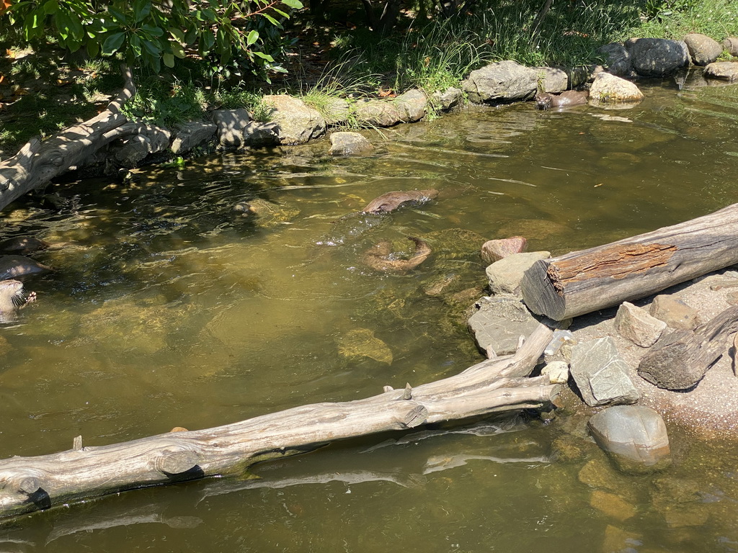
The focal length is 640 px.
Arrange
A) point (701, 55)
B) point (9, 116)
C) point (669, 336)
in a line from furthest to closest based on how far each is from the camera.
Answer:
1. point (701, 55)
2. point (9, 116)
3. point (669, 336)

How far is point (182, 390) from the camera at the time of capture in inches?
172

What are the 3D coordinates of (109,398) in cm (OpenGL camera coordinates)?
(-175, -83, -430)

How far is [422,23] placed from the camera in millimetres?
12430

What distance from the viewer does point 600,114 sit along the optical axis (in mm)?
10250

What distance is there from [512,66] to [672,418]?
8.19 m

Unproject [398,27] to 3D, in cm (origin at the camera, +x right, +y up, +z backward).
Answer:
(59, 496, -1264)

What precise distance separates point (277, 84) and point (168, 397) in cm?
694

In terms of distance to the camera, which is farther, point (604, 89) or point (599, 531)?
point (604, 89)

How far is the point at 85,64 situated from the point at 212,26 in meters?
2.63

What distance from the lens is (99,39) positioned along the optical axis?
4.73m

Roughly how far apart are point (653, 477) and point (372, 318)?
2.37 metres

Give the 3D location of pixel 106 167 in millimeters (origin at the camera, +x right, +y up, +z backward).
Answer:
(-3299, 1371, -7984)

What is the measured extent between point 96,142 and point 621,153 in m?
6.66

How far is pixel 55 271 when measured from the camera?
587 cm

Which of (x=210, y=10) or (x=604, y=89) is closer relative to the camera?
(x=210, y=10)

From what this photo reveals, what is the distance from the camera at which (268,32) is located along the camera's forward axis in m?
9.08

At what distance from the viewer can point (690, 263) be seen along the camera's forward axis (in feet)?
15.8

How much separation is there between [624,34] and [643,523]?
12045 mm

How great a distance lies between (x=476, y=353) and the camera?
4734 millimetres

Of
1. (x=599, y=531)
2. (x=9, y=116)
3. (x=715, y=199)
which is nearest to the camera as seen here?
(x=599, y=531)

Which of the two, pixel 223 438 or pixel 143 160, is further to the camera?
pixel 143 160

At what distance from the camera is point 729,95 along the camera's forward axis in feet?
36.6
